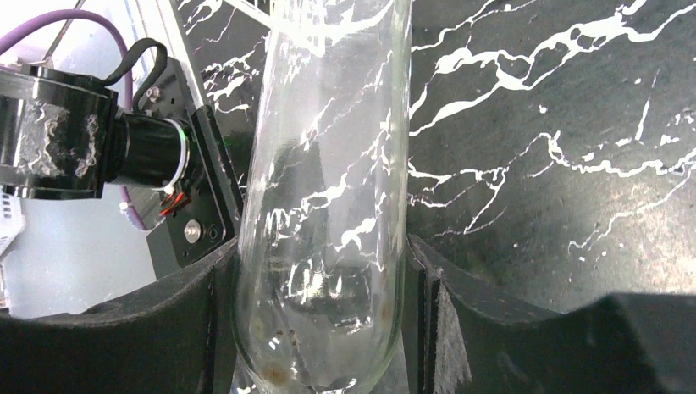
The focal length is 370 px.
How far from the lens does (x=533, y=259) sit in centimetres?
18.4

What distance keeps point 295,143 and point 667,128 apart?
16.4 centimetres

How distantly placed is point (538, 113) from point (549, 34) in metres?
0.04

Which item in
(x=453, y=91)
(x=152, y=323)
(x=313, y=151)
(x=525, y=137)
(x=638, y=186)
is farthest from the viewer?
(x=453, y=91)

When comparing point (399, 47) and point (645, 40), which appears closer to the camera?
point (399, 47)

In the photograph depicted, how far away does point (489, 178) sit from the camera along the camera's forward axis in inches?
7.79

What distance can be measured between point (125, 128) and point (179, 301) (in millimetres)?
243

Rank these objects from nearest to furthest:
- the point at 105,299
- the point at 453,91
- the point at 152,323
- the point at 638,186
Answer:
the point at 152,323
the point at 638,186
the point at 453,91
the point at 105,299

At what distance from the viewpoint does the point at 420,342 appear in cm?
11.3

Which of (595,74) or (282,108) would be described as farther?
(595,74)

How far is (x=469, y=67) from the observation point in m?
0.21

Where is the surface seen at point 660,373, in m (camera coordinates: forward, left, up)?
(0.034, -0.029, -0.017)

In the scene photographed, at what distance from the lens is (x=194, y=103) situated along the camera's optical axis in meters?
0.34

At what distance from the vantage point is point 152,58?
0.37 metres

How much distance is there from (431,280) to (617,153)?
0.13 meters

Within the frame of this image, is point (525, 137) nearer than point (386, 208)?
No

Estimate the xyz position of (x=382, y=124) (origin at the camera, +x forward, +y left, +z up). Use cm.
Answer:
(12.0, -1.1, 2.3)

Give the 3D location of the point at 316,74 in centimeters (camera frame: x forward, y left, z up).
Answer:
(12.2, 1.1, 4.1)

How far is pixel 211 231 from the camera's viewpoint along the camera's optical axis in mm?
306

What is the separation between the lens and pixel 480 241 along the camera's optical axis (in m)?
0.20

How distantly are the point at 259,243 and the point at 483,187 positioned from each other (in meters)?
0.13

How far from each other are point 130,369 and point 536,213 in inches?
7.17

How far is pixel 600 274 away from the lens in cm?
16.9
